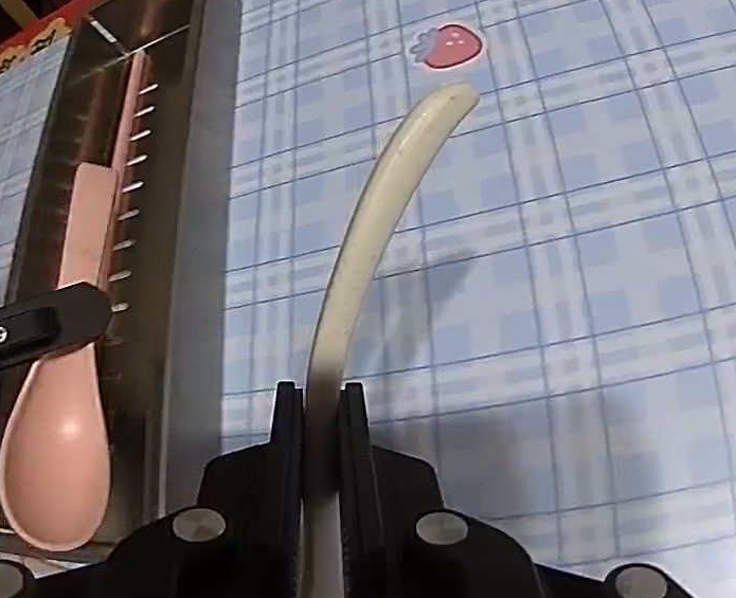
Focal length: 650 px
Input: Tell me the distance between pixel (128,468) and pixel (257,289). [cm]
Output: ~8.5 centimeters
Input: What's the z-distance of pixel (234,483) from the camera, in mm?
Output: ~94 millimeters
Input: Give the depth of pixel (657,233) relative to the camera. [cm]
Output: ~19.2 centimeters
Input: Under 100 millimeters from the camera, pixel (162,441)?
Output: Nope
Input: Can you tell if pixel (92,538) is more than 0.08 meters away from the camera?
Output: Yep
